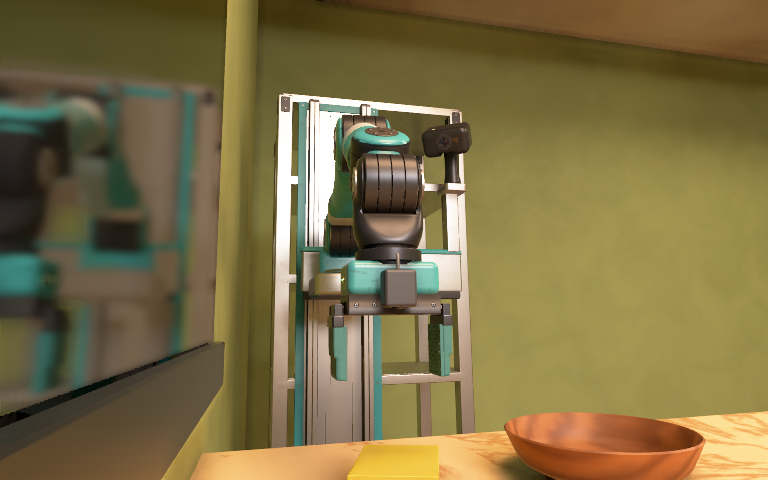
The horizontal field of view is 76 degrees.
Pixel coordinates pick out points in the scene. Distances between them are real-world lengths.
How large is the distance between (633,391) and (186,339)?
322.1 centimetres

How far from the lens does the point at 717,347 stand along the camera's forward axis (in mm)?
3174

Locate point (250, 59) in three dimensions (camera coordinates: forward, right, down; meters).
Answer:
(1.854, -0.507, -0.685)

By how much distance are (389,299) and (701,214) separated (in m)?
3.587

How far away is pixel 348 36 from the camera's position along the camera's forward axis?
9.536 ft

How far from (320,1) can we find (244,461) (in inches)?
113.18

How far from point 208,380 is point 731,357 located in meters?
3.738

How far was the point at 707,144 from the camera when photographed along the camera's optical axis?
343.2cm

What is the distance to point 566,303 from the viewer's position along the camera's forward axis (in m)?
2.964

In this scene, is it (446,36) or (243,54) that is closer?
(243,54)

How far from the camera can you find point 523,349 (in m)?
2.848

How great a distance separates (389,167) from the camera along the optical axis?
1.634 ft

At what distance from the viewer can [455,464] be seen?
1.807ft

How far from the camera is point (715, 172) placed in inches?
134.18

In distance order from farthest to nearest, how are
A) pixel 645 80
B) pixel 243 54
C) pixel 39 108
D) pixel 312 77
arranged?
pixel 645 80 → pixel 312 77 → pixel 243 54 → pixel 39 108

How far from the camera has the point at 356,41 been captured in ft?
9.560

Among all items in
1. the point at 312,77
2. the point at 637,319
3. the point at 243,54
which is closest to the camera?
the point at 243,54

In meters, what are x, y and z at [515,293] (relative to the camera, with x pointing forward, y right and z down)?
(2.894, 0.779, 0.317)

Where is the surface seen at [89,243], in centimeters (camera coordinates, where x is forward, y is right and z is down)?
(15.2, -9.2, 0.1)

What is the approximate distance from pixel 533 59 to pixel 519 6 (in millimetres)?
360

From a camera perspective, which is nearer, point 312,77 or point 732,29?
point 312,77

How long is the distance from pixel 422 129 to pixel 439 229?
4.484 ft

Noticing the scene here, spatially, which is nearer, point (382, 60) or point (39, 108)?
point (39, 108)
